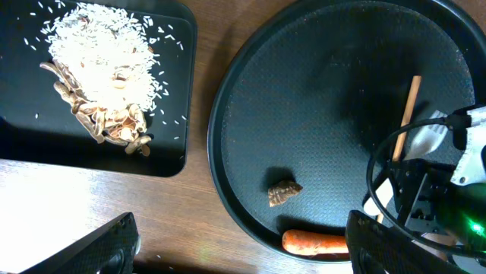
(1) Does the black tray near (x=49, y=139) appear on the left or right relative to the tool tip? Reply in plain English.
Solution: To grasp the black tray near (x=49, y=139), the jaws have to slide left.
(2) how far ahead of the gripper tips is the black tray near (x=49, y=139) along its axis
Reply in plain English.
Solution: The forward offset of the black tray near (x=49, y=139) from the gripper's fingertips along the approach axis is 20.3cm.
(3) How far the fingers are from the rice near (x=99, y=44)? Reply in plain English.
Solution: The rice near (x=99, y=44) sits 27.0cm from the gripper's fingertips.
